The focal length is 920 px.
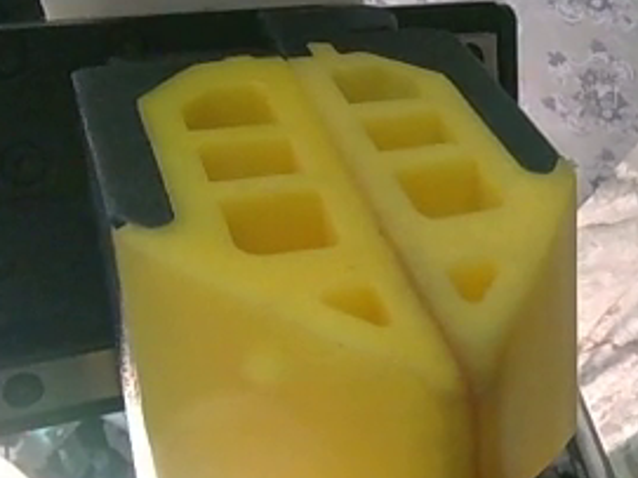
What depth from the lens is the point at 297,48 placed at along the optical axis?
4.95 inches

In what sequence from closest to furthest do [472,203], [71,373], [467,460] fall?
1. [467,460]
2. [472,203]
3. [71,373]

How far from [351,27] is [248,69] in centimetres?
2.2

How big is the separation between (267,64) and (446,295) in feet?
0.161

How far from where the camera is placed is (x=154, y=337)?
0.092 meters

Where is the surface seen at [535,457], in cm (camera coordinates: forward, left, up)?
(9.0, -2.2, -2.2)

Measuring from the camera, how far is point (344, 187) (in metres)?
0.098

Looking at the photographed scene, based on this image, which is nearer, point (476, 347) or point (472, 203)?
point (476, 347)

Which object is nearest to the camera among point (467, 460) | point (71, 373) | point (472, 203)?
point (467, 460)

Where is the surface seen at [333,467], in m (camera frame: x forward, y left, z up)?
(0.085, -0.001, -0.021)

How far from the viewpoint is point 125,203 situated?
95 mm

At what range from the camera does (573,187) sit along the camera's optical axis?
0.329ft

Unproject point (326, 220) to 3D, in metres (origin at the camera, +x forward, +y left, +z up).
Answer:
(0.095, -0.001, 0.002)

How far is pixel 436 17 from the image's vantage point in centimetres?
16.1

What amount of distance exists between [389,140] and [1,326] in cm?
7.0

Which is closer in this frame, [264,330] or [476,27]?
[264,330]

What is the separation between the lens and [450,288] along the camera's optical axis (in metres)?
0.085

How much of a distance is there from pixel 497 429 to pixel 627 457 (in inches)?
16.07

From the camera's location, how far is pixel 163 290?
0.089m

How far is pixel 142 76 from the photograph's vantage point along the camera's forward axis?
11.7 cm

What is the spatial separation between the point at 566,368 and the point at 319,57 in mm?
52

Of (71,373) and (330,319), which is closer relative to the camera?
(330,319)
